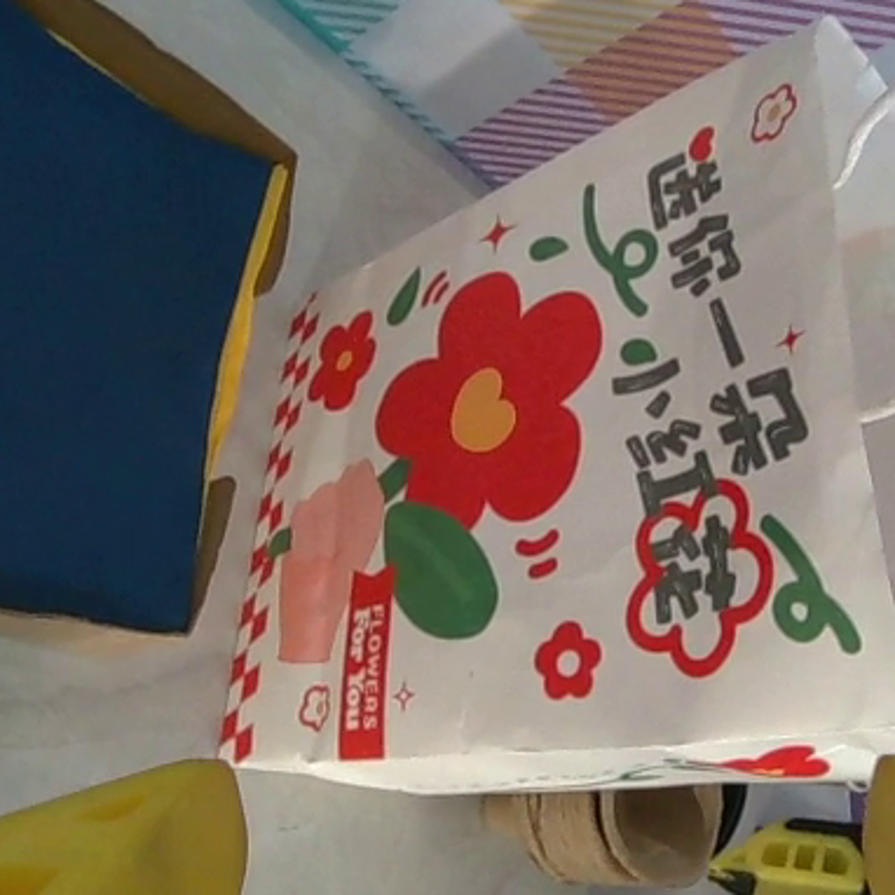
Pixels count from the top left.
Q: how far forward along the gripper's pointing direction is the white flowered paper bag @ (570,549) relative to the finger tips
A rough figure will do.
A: 15 centimetres.
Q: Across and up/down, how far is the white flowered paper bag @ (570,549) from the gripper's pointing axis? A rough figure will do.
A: Right 1 centimetre; down 6 centimetres.
